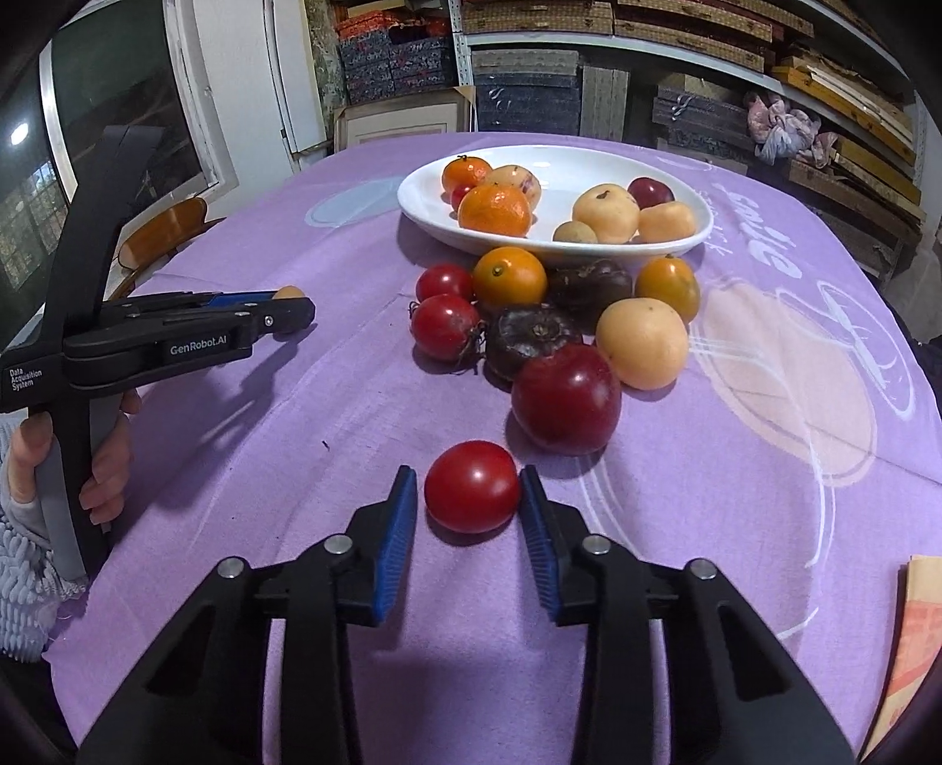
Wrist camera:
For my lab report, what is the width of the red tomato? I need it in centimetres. 3.1 cm
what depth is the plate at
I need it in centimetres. 32.1 cm
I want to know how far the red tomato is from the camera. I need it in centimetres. 10.7 cm
